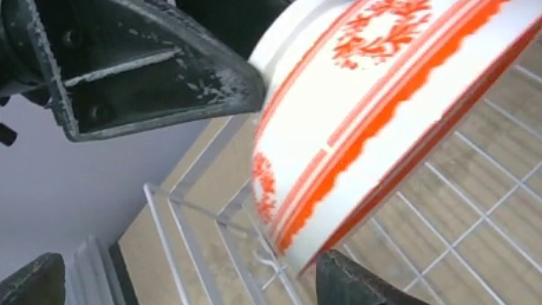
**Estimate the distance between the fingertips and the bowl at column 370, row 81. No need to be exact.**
about 7 cm

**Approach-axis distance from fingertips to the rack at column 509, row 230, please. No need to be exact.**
about 12 cm

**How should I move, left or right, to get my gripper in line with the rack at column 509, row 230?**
right

